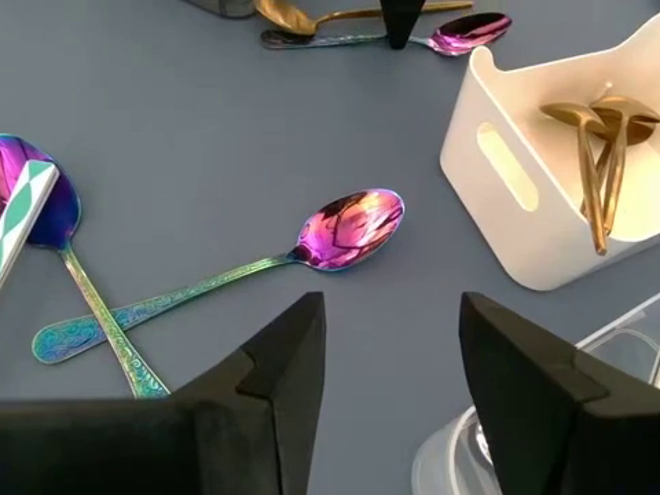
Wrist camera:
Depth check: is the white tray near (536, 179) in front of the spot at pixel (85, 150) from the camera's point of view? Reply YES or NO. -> YES.
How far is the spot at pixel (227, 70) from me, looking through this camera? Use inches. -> ~13.2 in.
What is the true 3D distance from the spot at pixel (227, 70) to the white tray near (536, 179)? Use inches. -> ~9.3 in.
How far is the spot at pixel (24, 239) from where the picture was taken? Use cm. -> ~23.7 cm.
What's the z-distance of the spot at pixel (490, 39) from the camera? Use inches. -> ~15.0 in.
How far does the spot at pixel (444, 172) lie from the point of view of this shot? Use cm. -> ~30.4 cm.
